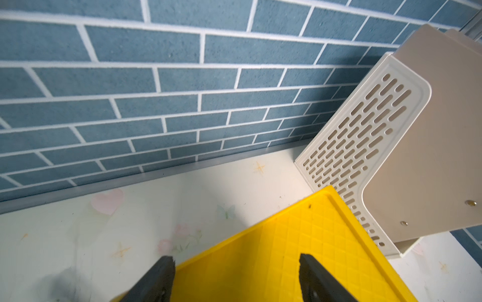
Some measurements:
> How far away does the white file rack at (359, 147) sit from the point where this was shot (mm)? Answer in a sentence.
Measured from the camera, the white file rack at (359, 147) is 319 mm away.
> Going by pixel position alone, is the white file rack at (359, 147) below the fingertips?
No.
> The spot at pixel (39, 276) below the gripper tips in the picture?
Yes.
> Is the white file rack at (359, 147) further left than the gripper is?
No.
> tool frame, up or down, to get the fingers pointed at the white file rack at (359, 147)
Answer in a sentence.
For pointing at the white file rack at (359, 147), the required vertical shift in the gripper's own frame is down.
